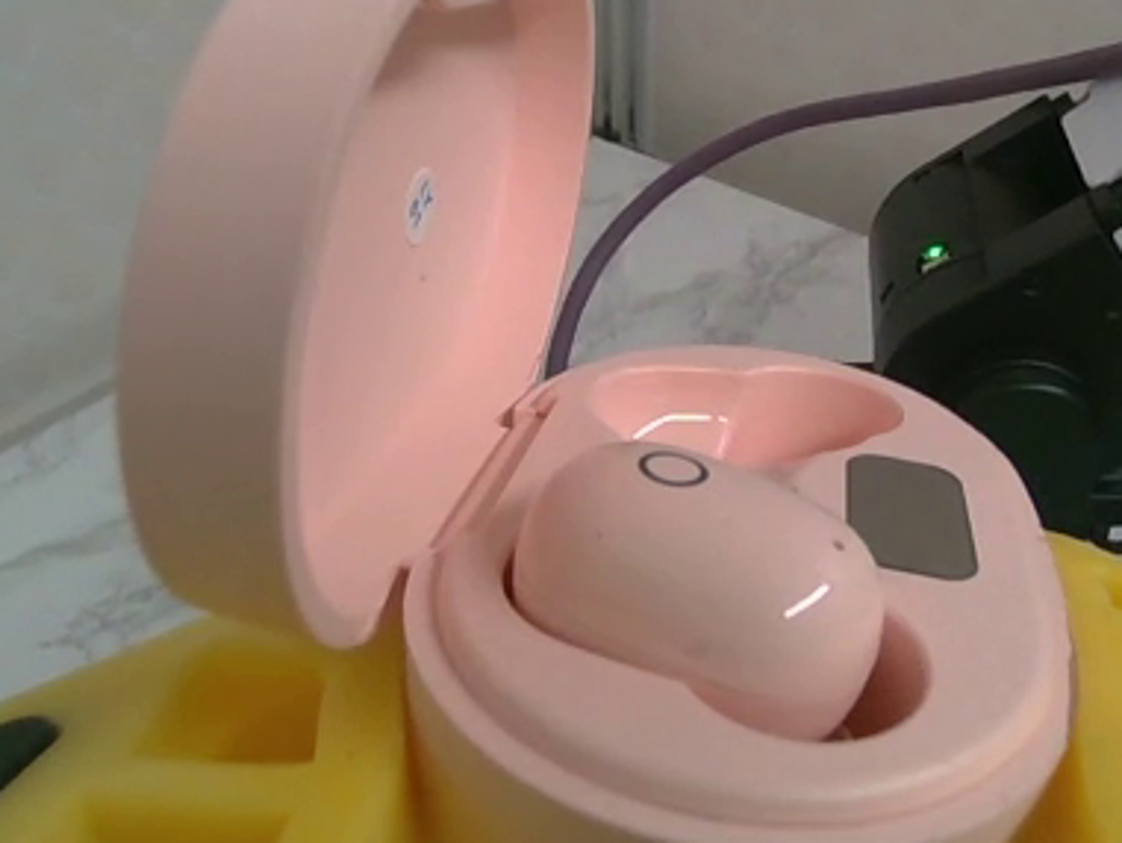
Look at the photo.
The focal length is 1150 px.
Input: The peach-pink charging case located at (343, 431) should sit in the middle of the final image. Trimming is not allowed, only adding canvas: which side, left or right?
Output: left
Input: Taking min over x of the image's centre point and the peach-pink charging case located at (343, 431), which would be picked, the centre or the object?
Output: the object
